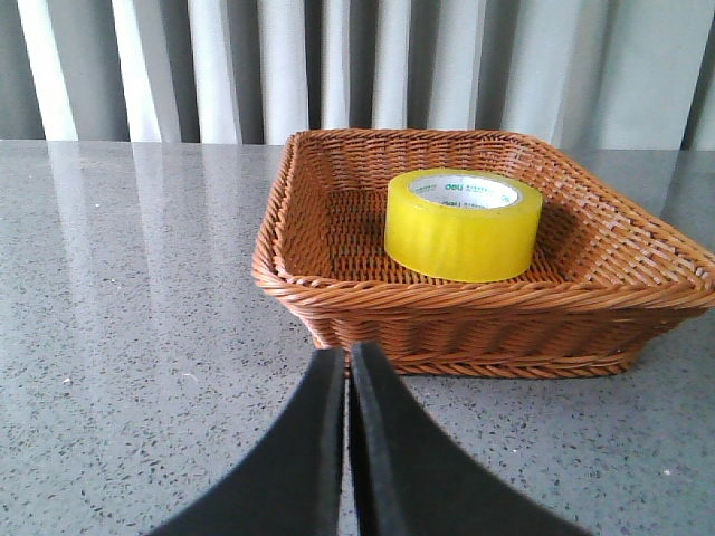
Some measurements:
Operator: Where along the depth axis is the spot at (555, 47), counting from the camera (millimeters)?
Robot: 718 mm
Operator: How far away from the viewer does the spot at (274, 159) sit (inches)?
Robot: 27.4 in
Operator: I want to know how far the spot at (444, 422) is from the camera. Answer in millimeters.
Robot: 263 mm
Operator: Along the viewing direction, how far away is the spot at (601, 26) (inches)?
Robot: 29.2 in
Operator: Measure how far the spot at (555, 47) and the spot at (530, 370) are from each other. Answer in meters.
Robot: 0.562 m
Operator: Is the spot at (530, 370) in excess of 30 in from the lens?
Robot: nope
